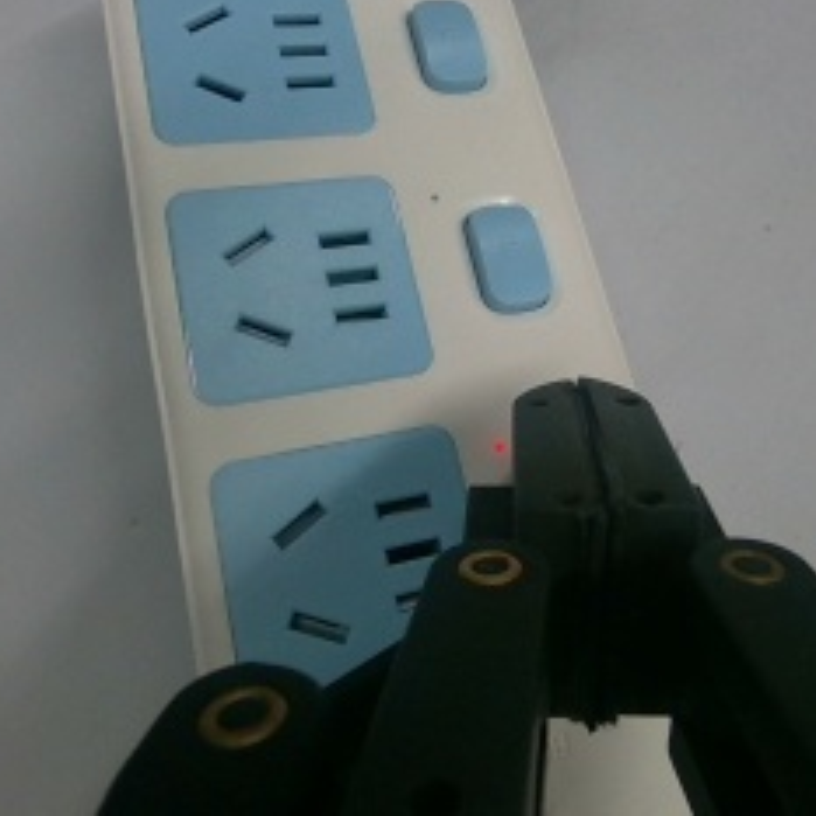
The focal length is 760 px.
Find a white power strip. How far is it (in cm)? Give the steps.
Position in the image: (372, 285)
Opposite edges: (152, 338), (596, 272)
Span in the image = √((596 - 152)² + (338 - 272)²) = 449 px
Actual span ≈ 6.8 cm
Distance = focal length · actual span / span in the image = 760 · 6.8 / 449 = 11.5 cm
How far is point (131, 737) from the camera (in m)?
0.11
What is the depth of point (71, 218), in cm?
13.6
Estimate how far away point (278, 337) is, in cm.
10.9
